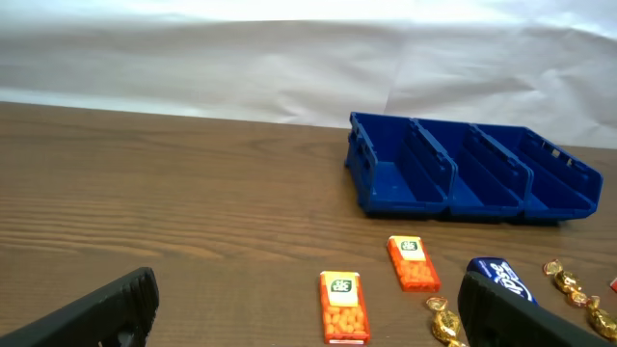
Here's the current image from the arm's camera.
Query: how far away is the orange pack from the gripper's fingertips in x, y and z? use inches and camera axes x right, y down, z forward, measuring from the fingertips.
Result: (1.5, 3.2, 6.9)
